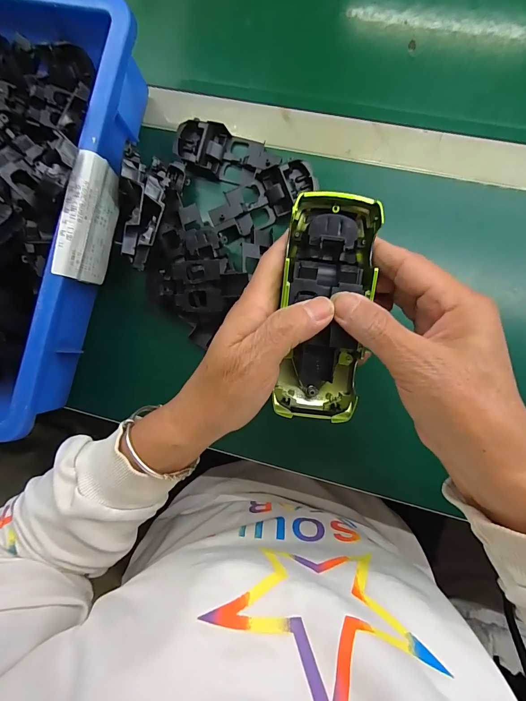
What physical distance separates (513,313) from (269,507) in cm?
29.0

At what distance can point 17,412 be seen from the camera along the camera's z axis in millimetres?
264

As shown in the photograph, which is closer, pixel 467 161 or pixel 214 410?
pixel 214 410

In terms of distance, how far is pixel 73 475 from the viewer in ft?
0.781

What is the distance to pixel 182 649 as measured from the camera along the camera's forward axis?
0.559 ft

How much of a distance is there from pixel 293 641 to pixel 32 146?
0.401 meters

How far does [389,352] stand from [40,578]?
28.3 centimetres

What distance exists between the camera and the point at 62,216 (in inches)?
10.43

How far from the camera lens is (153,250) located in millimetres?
310

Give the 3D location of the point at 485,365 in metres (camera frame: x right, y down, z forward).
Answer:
(0.105, 0.007, 0.159)

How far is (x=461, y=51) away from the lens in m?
0.320

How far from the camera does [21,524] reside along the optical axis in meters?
0.242

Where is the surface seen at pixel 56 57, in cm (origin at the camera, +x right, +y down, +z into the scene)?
(-18.3, -26.0, 29.6)

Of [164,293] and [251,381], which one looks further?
[164,293]

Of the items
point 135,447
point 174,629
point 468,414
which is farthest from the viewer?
point 135,447

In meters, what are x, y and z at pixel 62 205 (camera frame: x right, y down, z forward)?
(-0.158, -0.115, 0.265)

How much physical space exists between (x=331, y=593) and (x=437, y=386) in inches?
5.58

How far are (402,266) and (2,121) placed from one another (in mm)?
334

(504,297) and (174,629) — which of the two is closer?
(174,629)

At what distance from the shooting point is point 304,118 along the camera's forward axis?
1.071 feet

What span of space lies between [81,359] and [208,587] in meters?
0.243

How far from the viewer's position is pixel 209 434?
0.670 ft

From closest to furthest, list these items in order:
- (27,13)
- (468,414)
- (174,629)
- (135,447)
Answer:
(468,414) < (174,629) < (135,447) < (27,13)
